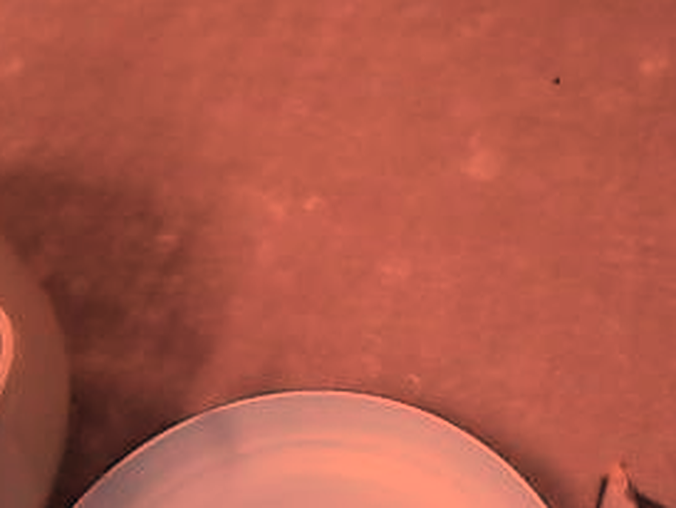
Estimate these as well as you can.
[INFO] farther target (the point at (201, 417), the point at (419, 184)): point at (419, 184)
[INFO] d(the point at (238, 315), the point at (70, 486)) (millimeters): 98
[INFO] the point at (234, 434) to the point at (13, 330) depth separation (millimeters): 84
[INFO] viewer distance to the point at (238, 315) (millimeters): 466
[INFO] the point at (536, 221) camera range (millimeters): 462
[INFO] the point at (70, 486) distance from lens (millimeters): 432
